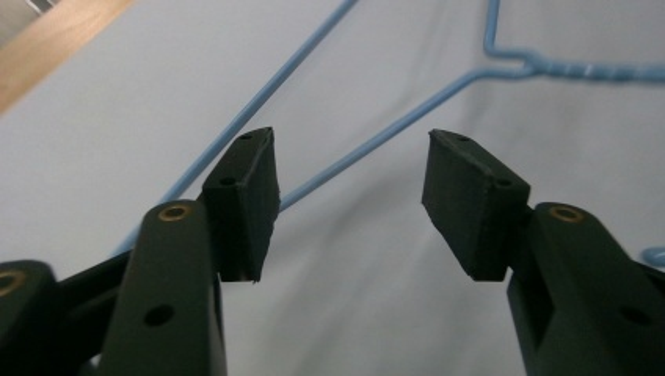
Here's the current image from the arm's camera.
Between the spot at (292, 357) and the spot at (82, 307), the nearer to the camera turns out to be the spot at (82, 307).
The range from the camera to the spot at (457, 107) is 6.5 inches.
The range offset of the spot at (576, 101) beyond the spot at (400, 310) is 0.9 inches.
The spot at (301, 93) appears at a camera distance of 7.1 inches.
The spot at (400, 310) lies at a distance from the spot at (576, 101) of about 5.0 inches.
The camera sees the spot at (102, 229) at a depth of 6.6 inches.
